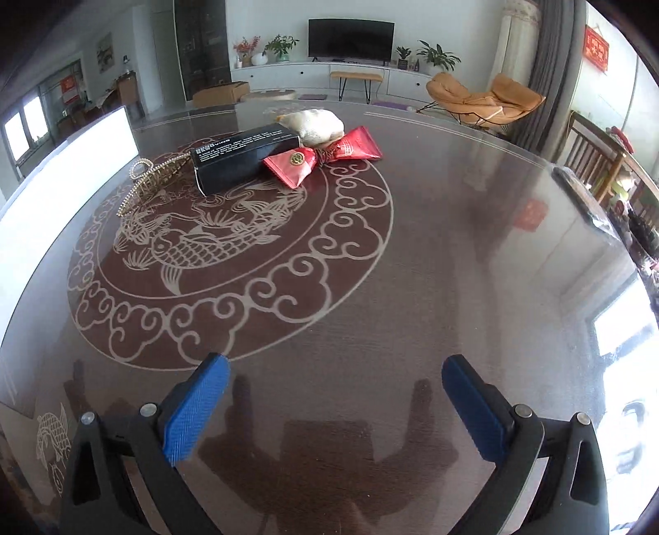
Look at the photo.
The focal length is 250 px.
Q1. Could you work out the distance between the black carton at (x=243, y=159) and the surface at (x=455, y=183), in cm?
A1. 21.6

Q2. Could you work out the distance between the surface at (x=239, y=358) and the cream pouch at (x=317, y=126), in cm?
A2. 23.3

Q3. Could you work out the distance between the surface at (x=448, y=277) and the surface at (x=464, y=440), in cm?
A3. 10.5

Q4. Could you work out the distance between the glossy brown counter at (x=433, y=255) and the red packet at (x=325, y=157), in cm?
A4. 13.9

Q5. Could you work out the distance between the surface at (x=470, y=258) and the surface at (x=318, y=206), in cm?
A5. 12.8

